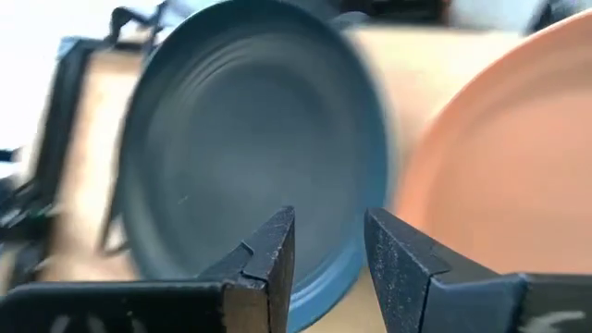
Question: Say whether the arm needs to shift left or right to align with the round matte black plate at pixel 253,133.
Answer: left

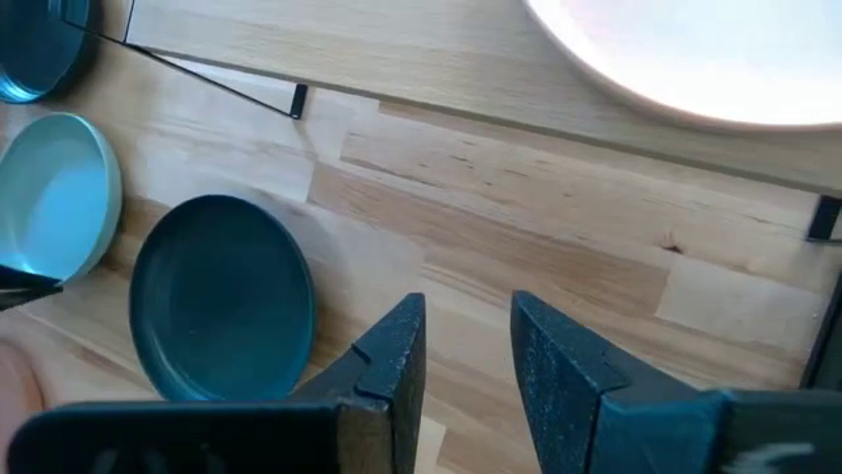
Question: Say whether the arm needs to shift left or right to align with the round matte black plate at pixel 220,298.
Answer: left

